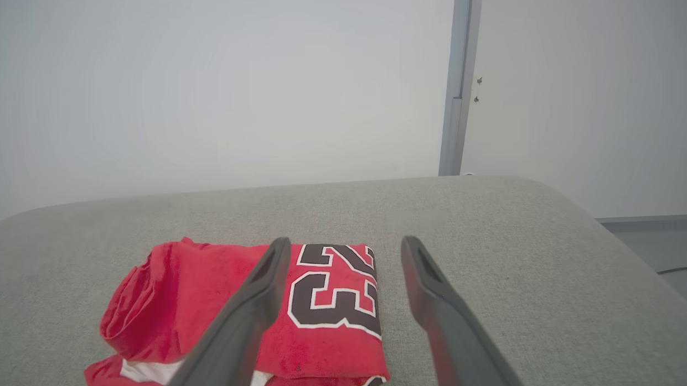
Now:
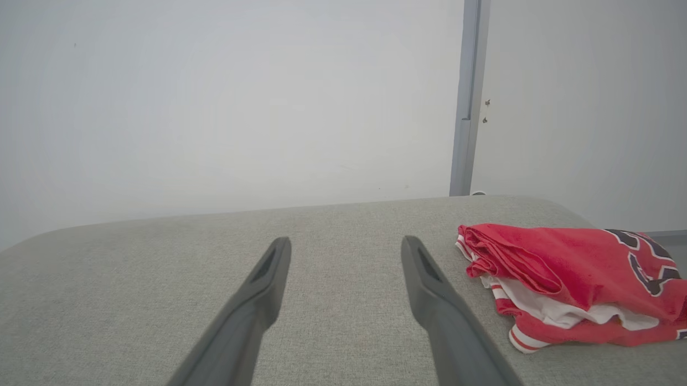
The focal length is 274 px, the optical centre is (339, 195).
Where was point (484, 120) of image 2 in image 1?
[476, 99]
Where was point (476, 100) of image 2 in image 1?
[468, 79]
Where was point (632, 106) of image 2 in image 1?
[626, 87]
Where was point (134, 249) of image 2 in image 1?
[113, 226]
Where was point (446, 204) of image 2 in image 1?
[432, 183]
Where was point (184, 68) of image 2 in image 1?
[164, 39]
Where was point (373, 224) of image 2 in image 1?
[357, 202]
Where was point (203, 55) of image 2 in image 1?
[184, 25]
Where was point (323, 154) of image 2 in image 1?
[310, 132]
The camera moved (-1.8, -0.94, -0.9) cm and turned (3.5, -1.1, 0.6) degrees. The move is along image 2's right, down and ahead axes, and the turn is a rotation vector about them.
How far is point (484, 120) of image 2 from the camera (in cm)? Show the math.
In image 1: (476, 99)
Lens distortion: small
With the camera's turn undone = (476, 99) rotated by (-3.5, 1.1, -0.6) degrees = (479, 115)
Disparity in x = 479 - 484 = -5 px, too small to triangulate
Depth ≈ 61.8 cm
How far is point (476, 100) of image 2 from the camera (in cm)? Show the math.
In image 1: (468, 79)
Lens distortion: small
With the camera's turn undone = (468, 79) rotated by (-3.5, 1.1, -0.6) degrees = (470, 96)
Disparity in x = 470 - 476 = -6 px, too small to triangulate
Depth ≈ 59.9 cm
